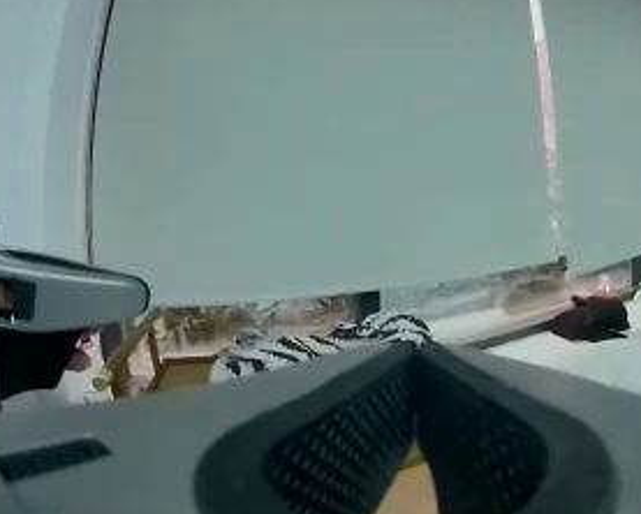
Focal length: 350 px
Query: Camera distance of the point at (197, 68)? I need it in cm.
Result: 102.6 cm
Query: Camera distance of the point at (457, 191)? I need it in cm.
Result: 119.1 cm
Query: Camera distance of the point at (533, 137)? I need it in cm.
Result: 119.6 cm
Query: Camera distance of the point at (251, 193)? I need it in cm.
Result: 111.1 cm
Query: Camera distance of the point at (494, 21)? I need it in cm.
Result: 109.1 cm
